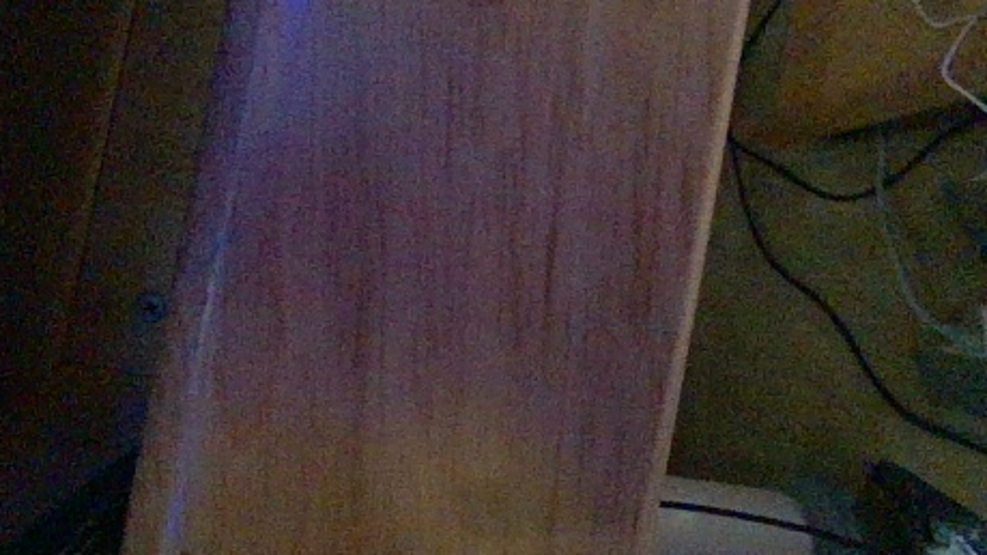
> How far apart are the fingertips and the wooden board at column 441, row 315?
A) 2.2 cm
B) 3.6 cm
B
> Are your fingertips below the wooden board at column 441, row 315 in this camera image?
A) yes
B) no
A
